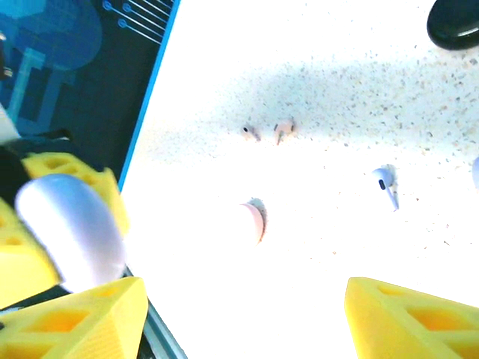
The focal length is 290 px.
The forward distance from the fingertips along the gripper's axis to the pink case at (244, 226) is 18cm.
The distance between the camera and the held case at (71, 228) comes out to 9cm.
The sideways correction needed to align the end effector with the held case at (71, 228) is 6cm to the left.
